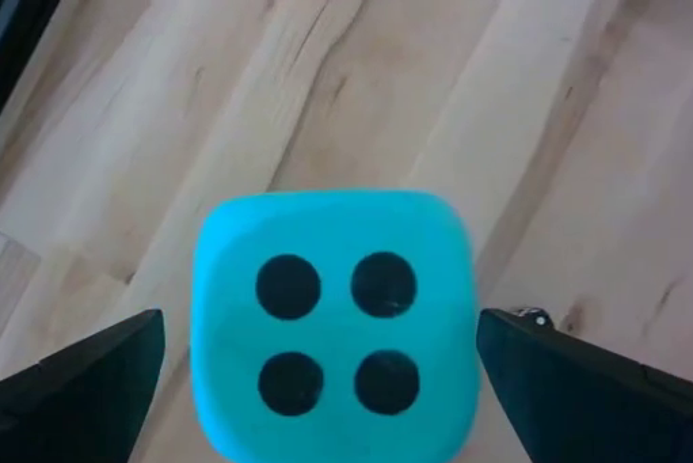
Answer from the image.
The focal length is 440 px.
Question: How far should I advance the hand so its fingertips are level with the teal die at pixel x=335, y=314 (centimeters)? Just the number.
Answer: 0.6

